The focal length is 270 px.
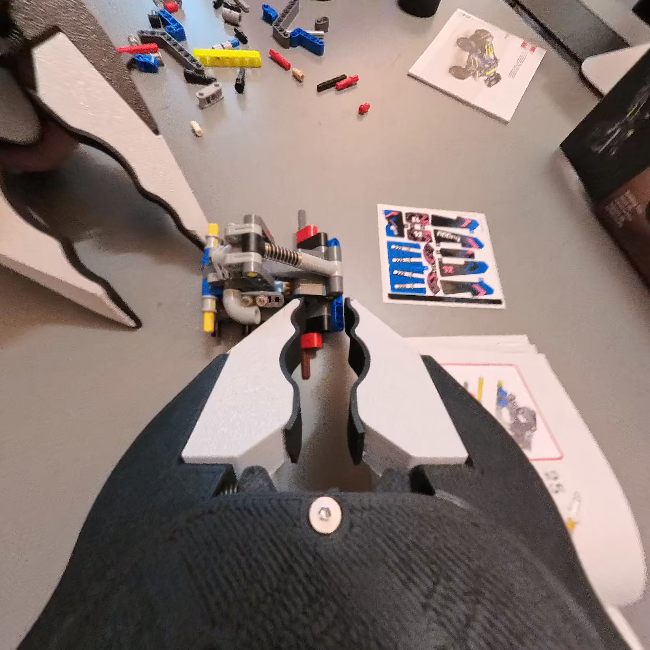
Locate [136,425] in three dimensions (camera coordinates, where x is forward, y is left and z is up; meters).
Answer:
(0.137, 0.095, -0.050)

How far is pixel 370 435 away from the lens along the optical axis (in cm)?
6.9

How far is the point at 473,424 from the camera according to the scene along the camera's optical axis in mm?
71

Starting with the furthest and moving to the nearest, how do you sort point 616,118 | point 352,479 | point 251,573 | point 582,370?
1. point 616,118
2. point 582,370
3. point 352,479
4. point 251,573

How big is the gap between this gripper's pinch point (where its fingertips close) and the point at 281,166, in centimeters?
12.1

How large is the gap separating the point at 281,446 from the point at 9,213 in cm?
14.3

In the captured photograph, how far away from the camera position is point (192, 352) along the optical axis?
0.500ft

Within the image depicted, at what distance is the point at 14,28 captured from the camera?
102 mm

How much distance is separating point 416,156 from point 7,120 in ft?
0.788

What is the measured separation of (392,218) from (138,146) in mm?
155

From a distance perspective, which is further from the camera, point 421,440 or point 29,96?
point 29,96

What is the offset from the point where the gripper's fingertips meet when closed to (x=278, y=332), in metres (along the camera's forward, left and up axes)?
(-0.048, 0.018, -0.017)

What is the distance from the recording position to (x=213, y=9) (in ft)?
0.847

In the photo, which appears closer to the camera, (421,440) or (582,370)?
(421,440)

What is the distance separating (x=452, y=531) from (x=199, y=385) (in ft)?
0.232

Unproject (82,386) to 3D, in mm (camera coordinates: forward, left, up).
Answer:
(140, 125, -31)

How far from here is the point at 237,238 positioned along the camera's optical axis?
0.112 metres

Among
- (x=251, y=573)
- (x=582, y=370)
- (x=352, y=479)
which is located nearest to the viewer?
(x=251, y=573)

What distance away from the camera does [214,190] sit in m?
0.190

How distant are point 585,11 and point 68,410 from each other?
0.659 m

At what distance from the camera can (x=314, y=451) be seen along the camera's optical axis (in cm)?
14.3

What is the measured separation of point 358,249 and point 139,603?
181 mm

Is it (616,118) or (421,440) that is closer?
(421,440)

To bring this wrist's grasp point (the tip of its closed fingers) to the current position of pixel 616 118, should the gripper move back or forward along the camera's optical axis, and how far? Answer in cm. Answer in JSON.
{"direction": "forward", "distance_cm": 4.8}

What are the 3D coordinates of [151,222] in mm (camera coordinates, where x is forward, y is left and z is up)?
(176, 112, 66)

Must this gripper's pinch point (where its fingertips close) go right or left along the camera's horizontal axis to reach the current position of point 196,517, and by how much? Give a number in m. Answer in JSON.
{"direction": "left", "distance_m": 0.023}

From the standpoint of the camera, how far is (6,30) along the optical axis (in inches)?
4.07
